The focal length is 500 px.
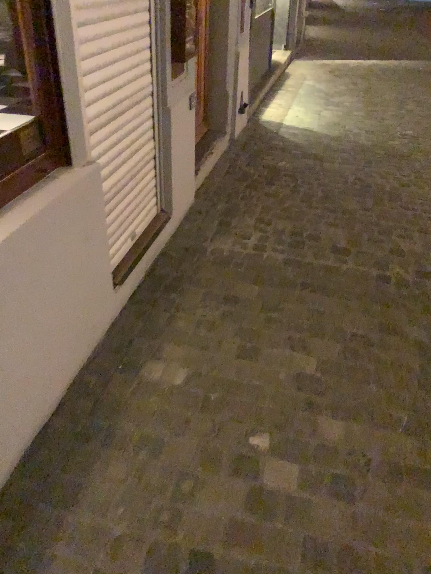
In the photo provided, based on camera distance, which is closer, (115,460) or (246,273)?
(115,460)

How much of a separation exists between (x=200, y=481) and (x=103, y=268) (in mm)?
867

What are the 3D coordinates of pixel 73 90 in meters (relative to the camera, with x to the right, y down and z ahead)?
(-0.44, -0.60, 1.51)

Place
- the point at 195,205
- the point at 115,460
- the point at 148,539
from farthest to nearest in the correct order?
the point at 195,205
the point at 115,460
the point at 148,539

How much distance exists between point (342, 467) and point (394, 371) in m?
0.53

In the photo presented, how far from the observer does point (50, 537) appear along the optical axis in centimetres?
127

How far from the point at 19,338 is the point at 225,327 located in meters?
0.91

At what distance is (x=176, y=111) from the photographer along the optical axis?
2532mm

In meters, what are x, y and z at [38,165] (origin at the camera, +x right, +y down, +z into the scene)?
(-0.53, -0.37, 1.49)

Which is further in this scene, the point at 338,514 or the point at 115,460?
the point at 115,460

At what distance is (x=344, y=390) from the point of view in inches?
70.7

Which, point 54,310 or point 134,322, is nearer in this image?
point 54,310

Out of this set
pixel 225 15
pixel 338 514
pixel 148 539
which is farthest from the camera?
pixel 225 15

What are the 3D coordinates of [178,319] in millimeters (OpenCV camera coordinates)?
(-154, 138, 2080)

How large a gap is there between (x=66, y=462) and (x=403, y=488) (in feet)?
3.27

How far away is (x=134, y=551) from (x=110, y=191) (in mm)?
1282

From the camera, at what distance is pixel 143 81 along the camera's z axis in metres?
2.13

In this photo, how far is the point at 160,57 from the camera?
2258 mm

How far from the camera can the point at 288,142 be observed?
4243 mm

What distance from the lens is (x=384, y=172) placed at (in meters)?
3.75

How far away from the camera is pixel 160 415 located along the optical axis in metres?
1.63

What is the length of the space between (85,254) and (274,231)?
1.38 meters

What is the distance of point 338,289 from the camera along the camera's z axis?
2.34 meters
